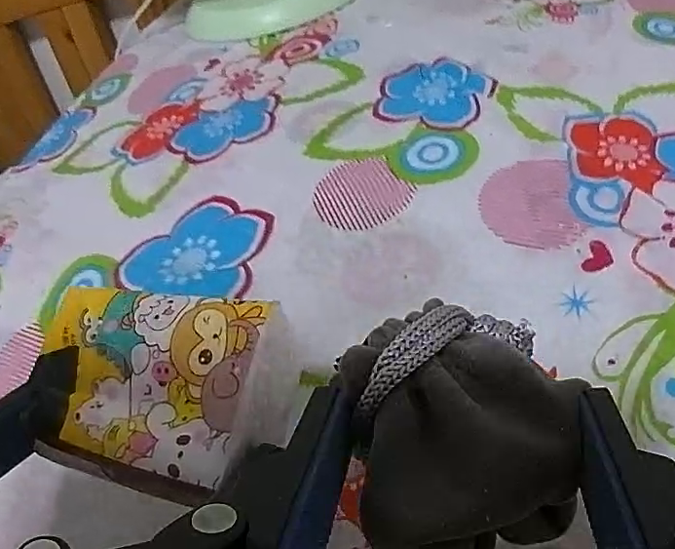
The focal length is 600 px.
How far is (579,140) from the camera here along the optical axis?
297 mm

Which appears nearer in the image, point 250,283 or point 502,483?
point 502,483

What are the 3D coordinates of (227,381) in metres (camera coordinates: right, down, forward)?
(-0.026, 0.025, 0.137)

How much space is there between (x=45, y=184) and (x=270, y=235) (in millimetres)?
206

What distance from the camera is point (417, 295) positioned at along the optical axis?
252 mm

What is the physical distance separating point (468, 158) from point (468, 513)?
235 millimetres

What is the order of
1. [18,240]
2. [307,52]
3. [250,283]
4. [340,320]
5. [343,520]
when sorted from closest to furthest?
[343,520] → [340,320] → [250,283] → [18,240] → [307,52]

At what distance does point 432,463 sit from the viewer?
0.11m

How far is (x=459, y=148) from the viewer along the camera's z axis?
31.4cm

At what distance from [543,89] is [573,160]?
0.07 m

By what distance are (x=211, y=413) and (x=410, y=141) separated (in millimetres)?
230

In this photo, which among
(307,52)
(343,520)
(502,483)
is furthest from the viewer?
(307,52)

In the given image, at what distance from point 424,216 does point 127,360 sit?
17.3 centimetres

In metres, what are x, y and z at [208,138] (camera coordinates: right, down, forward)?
(-0.086, -0.086, 0.378)

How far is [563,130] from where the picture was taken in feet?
1.00

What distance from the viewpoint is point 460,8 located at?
441mm

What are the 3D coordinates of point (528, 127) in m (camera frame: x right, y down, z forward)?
(0.103, -0.081, 0.311)

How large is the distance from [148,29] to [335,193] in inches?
14.86

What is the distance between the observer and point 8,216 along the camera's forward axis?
1.247 ft

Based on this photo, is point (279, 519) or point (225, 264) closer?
point (279, 519)

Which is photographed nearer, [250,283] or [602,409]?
[602,409]

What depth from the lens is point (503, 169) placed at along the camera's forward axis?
0.29 m

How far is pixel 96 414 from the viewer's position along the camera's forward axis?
5.70 inches
